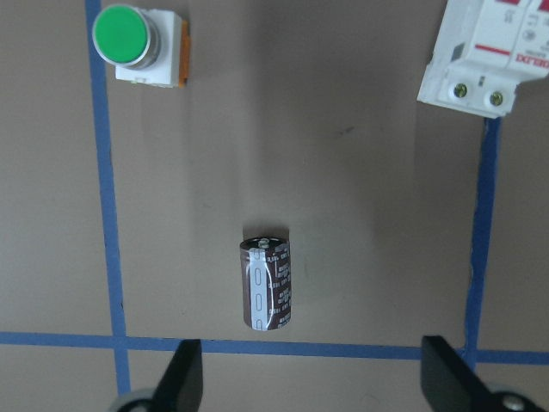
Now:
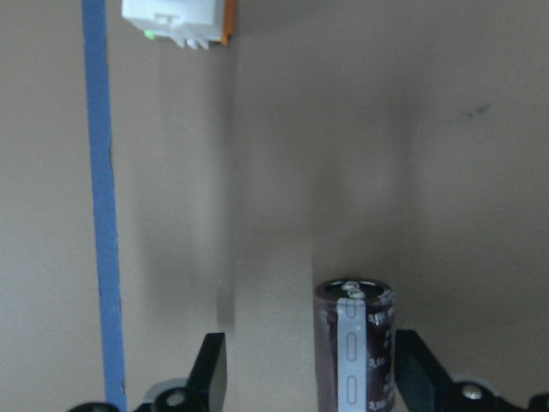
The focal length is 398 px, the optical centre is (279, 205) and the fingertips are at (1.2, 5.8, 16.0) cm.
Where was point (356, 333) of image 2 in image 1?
[260, 268]
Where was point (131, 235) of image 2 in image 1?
[125, 207]
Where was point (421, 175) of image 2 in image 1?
[311, 171]
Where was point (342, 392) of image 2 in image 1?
[253, 304]
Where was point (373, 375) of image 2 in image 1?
[271, 293]
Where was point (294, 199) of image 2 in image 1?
[230, 185]
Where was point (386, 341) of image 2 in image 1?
[280, 273]
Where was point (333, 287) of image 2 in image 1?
[253, 242]
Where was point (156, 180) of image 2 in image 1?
[140, 172]
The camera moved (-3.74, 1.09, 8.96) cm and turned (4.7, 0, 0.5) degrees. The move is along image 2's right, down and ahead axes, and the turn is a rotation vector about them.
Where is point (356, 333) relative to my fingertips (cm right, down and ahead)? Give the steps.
Match in image 1: (260, 268)
Lens distortion: small
Without the rotation = (260, 268) rotated by (-4.7, 0, -0.5) degrees = (260, 302)
Disparity in x = 260 - 356 = -96 px
Pixels from centre = 260 - 279 = -19 px
Depth = (focal length * move right - pixels from centre * move ahead) / disparity = (398 * (-3.74) - (-19) * 8.96) / (-96) = (-1488.52 - (-170.24)) / (-96) = -1318.28 / (-96) = 13.7 cm
Right of the camera = (x - centre x) * depth / focal length = (356 - 279) * 13.7 / 398 = 2.7 cm
Down from the camera = (y - centre y) * depth / focal length = (333 - 205) * 13.7 / 398 = 4.4 cm
Offset = (right, down, depth) - fingertips = (2.7, 4.4, 13.7) - (1.2, 5.8, 16.0) = (1.5, -1.4, -2.3) cm
Between the fingers? maybe
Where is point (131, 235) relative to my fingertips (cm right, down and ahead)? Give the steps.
Match in image 1: (125, 207)
Lens distortion: small
Without the rotation = (125, 207) rotated by (-4.7, 0, -0.5) degrees = (125, 241)
Disparity in x = 125 - 131 = -6 px, too small to triangulate
Estimated depth ≈ 17.1 cm
Right of the camera = (x - centre x) * depth / focal length = (131 - 279) * 17.1 / 398 = -6.4 cm
Down from the camera = (y - centre y) * depth / focal length = (235 - 205) * 17.1 / 398 = 1.3 cm
Offset = (right, down, depth) - fingertips = (-6.4, 1.3, 17.1) - (1.2, 5.8, 16.0) = (-7.6, -4.5, 1.1) cm
Between the fingers? no
